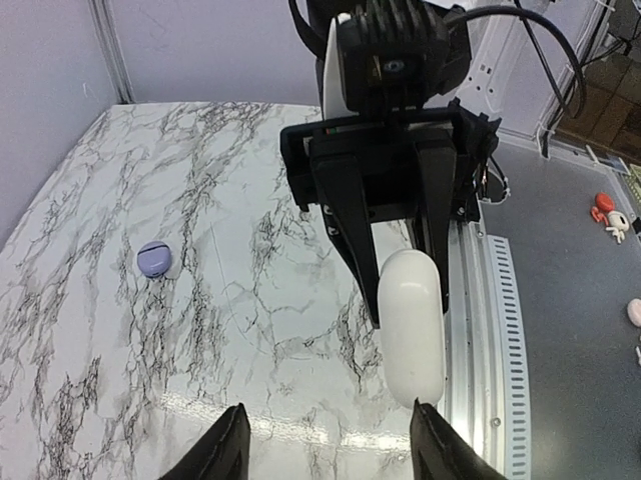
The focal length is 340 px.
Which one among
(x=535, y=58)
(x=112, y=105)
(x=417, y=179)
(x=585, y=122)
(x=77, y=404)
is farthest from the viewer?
(x=585, y=122)

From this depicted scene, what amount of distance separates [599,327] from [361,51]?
0.541 meters

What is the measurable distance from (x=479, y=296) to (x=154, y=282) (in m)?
0.429

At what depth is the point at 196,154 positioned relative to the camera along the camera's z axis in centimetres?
55.3

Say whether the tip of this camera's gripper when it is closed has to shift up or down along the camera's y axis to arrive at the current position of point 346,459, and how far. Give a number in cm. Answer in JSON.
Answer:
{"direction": "down", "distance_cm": 16.4}

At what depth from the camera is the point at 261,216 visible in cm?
47.6

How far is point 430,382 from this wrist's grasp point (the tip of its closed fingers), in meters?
0.044

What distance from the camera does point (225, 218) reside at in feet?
1.546

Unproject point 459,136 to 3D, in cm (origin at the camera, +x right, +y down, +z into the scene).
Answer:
(7.2, -6.0, 16.7)

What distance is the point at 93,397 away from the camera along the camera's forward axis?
30.8cm

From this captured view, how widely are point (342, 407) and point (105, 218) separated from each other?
1.472ft

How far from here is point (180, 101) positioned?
73.3 centimetres

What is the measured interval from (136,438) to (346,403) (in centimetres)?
23.7

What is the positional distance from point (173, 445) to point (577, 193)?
2.636 feet

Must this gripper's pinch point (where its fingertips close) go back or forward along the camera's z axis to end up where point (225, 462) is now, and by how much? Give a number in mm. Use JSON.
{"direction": "back", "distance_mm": 22}

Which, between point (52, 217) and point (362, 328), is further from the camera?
point (52, 217)

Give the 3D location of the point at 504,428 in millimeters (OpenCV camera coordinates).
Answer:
(205, 210, 315)

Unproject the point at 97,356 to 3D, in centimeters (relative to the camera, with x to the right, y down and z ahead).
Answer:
(-28.4, 13.6, 33.8)

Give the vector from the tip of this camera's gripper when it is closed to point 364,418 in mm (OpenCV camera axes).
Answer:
(38, 128, 232)

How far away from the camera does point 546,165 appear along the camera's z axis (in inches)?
23.85

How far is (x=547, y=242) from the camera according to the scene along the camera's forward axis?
0.482 meters

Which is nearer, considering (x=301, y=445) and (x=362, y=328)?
(x=301, y=445)

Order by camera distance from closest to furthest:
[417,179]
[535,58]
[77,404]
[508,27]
[417,179] → [77,404] → [508,27] → [535,58]

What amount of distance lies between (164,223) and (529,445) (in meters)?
0.572

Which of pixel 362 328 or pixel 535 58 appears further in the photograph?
pixel 535 58

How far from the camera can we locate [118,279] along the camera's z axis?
40.3 centimetres

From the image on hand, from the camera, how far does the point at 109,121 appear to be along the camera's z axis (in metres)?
0.624
